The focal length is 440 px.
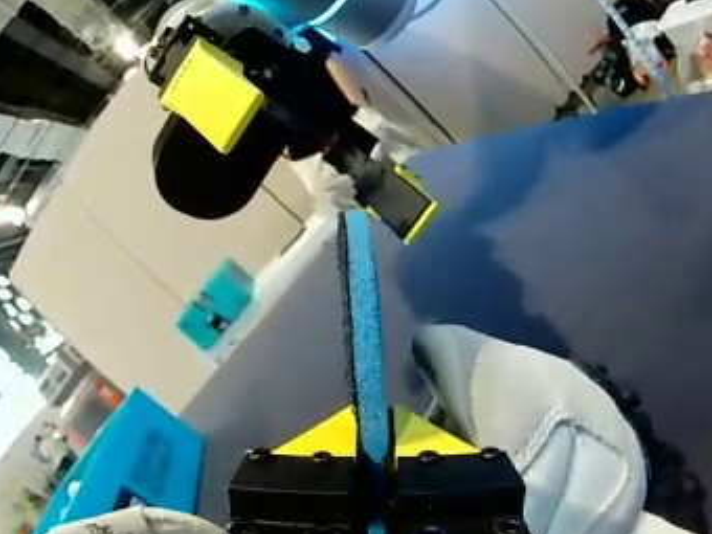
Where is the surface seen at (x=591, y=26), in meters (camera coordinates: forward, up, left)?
(2.040, 1.393, -1.369)

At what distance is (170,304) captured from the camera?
2237 mm

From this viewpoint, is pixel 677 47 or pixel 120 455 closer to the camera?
pixel 120 455

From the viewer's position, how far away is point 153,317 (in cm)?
225.1

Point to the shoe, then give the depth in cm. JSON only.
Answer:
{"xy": [570, 449], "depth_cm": 9.7}

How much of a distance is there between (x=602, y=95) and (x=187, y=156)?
2.551 metres

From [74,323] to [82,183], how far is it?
32.87 inches

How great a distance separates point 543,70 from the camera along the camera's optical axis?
2.112 metres

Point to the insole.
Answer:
(363,321)

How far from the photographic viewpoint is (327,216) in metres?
1.667

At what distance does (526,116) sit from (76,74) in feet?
19.107

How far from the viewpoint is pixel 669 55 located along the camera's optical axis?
1680mm

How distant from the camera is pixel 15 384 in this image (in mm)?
4664

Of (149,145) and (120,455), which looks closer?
(120,455)

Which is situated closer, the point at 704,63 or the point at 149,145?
the point at 704,63

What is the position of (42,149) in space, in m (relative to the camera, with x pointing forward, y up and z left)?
(4.970, 1.562, 4.463)

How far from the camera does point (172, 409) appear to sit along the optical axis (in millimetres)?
2436

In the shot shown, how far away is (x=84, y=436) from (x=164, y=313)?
2514 mm

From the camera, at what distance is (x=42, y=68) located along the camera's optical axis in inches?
161.98
